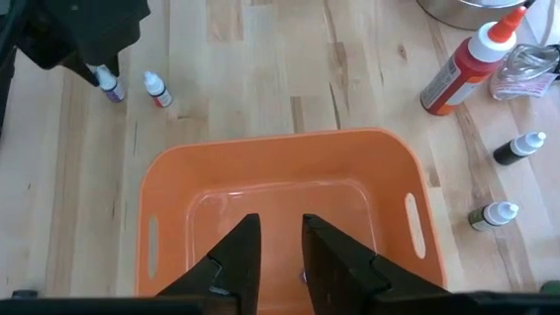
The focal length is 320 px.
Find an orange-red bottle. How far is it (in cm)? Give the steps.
Position in the image: (474, 60)
Edges: (461, 44), (490, 74)
Span in the image = √((490 - 461)² + (74 - 44)²) = 42 px
True span ≈ 3.3 cm
Distance = focal length × true span / span in the image = 320 × 3.3 / 42 = 25.1 cm
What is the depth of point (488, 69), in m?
0.255
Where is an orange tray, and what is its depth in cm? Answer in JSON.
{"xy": [342, 176], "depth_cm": 30.1}
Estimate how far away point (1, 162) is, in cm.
33.9
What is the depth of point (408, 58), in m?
0.349
